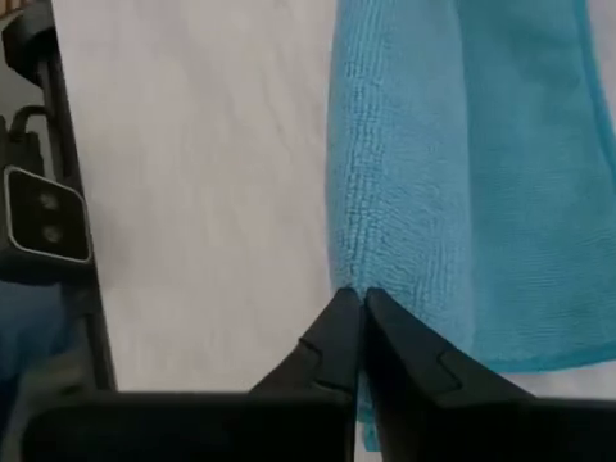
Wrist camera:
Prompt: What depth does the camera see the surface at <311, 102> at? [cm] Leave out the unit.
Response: 22.0

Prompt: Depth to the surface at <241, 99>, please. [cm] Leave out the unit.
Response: 23.2

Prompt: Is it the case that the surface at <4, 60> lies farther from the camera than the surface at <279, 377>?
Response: yes

